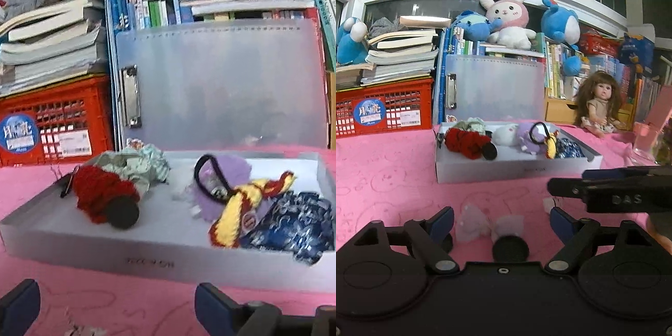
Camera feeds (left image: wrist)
I'm checking: the blue patterned pouch at column 296, row 225 further than 6 in from the camera? (Y/N)

Y

Let me check the distance from the blue patterned pouch at column 296, row 225 to the shallow white box at column 170, row 263. Measure in inches.

3.9

Do you think point column 67, row 213 or the shallow white box at column 170, row 263 is closer to the camera?

shallow white box at column 170, row 263

depth check: point column 176, row 196 beyond point column 98, row 132? (Y/N)

N

